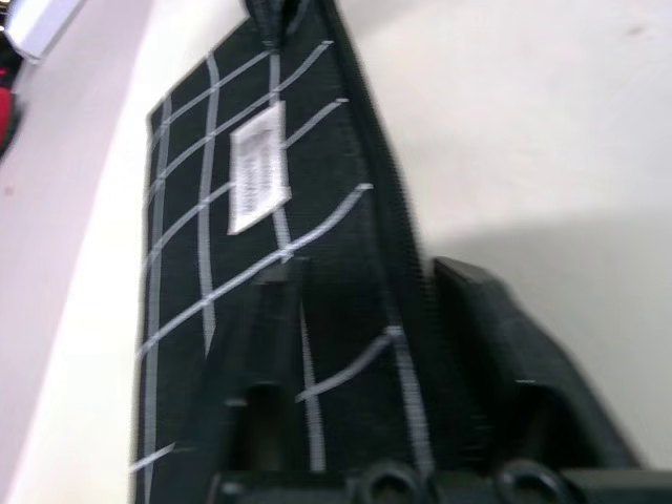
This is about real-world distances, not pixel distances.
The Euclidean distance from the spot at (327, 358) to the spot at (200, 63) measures 181mm.
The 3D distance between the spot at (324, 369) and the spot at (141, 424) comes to 84mm.
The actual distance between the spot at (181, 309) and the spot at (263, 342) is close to 98mm.
